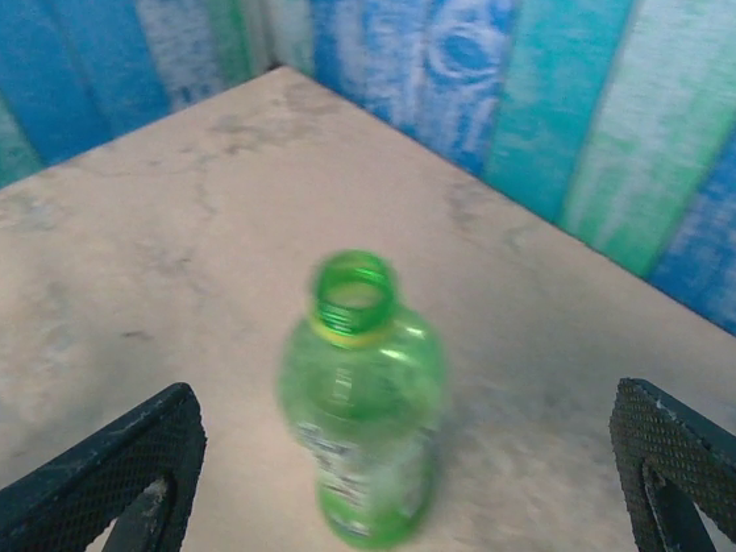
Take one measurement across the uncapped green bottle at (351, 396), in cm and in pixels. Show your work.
Actual span ~ 6.4 cm
Endpoints: (278, 387), (441, 409)
Span in the image = sqrt((441 - 278)**2 + (409 - 387)**2) = 164 px
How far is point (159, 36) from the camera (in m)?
0.612
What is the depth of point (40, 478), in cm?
6.1
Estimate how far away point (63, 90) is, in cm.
56.7
